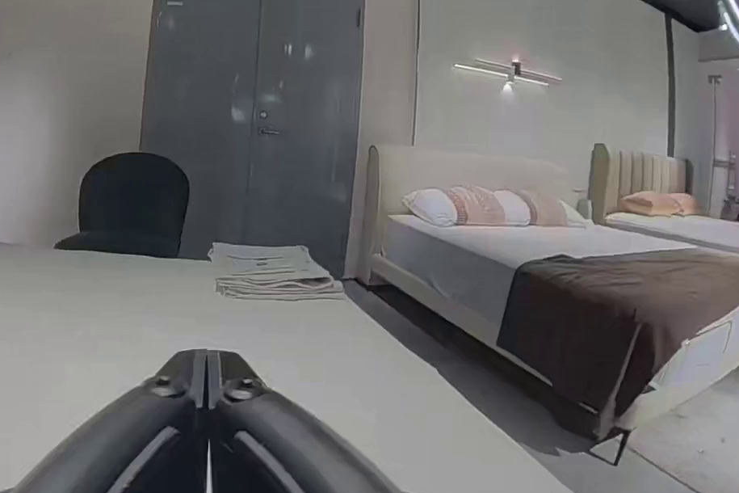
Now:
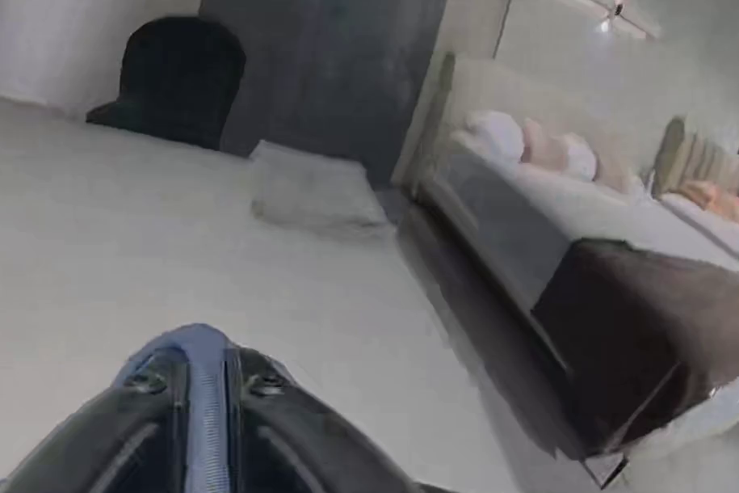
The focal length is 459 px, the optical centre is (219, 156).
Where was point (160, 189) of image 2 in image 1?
[137, 285]
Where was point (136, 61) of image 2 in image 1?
[91, 195]
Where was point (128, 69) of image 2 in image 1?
[84, 207]
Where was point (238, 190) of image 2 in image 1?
[203, 278]
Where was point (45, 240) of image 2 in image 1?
[51, 323]
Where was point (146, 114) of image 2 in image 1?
[109, 239]
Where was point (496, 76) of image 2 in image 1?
[419, 158]
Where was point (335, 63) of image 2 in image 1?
[270, 179]
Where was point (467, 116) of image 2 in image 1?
[400, 200]
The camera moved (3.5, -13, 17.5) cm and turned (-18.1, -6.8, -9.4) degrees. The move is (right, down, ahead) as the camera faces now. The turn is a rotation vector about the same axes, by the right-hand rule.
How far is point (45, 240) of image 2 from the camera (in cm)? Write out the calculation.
In image 1: (51, 323)
Lens distortion: too large to triangulate
Depth ≈ 67.8 cm
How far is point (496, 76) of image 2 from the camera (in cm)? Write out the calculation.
In image 1: (419, 158)
Lens distortion: too large to triangulate
Depth ≈ 241.1 cm
